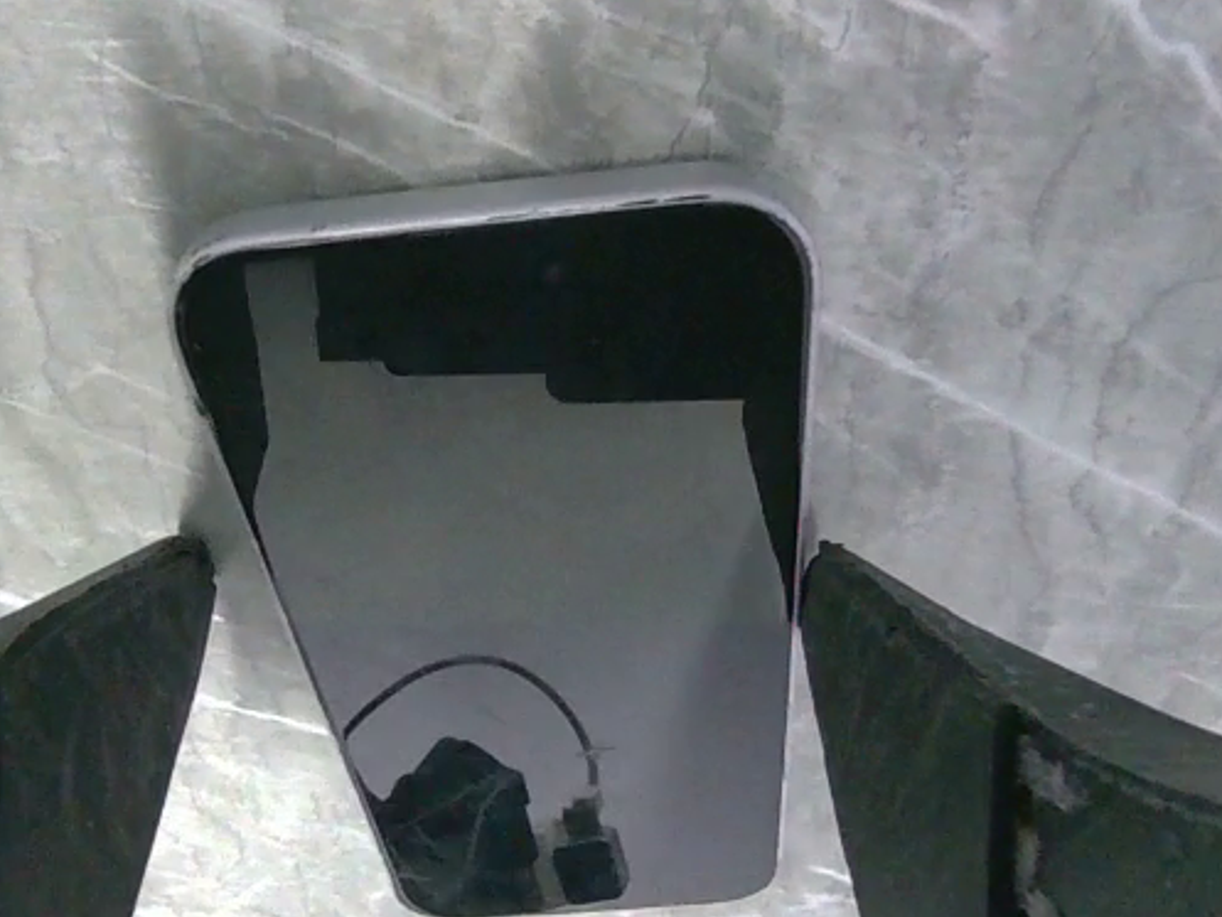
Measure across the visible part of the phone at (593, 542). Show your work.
Physical size ≈ 7.0 cm
Edge pixels: (271, 574), (799, 523)
Apparent size = sqrt((799 - 271)^2 + (574 - 523)^2) = 530 px
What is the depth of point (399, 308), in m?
0.12
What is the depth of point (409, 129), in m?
0.11
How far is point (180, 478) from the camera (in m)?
0.14
